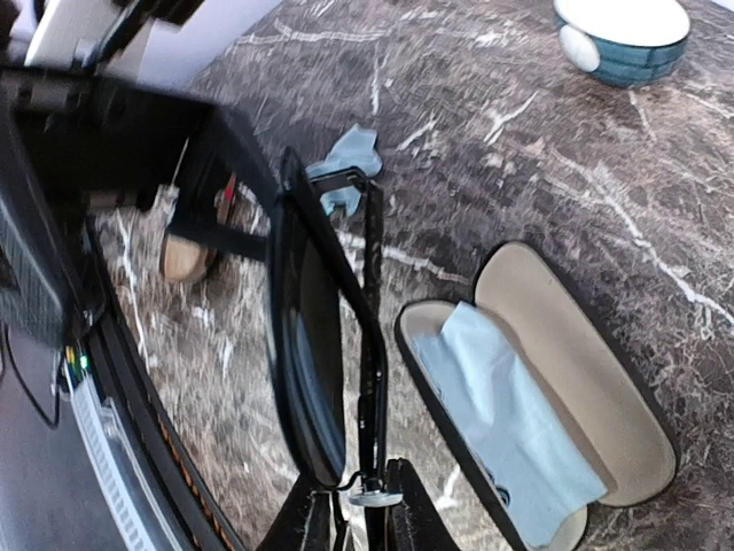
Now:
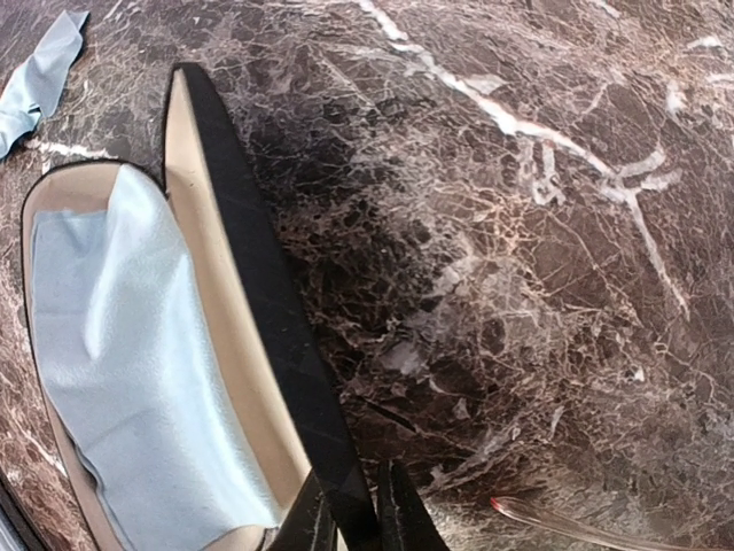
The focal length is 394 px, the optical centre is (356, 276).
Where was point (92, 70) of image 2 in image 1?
[398, 191]
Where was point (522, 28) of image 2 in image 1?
[698, 236]
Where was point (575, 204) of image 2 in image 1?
[719, 340]
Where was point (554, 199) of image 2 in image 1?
[710, 337]
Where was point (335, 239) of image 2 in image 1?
hidden
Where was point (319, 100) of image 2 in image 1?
[597, 269]
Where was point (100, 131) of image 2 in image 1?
[419, 246]
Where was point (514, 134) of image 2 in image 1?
[693, 301]
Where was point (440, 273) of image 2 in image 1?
[658, 373]
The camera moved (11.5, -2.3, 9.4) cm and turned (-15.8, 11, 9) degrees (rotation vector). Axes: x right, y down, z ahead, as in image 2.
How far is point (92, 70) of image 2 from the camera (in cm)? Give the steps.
In image 1: (398, 191)
Lens distortion: too large to triangulate
Estimated depth ≈ 17.2 cm
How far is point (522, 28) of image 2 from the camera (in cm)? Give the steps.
In image 1: (698, 236)
Lens distortion: too large to triangulate
Estimated depth ≈ 11.7 cm
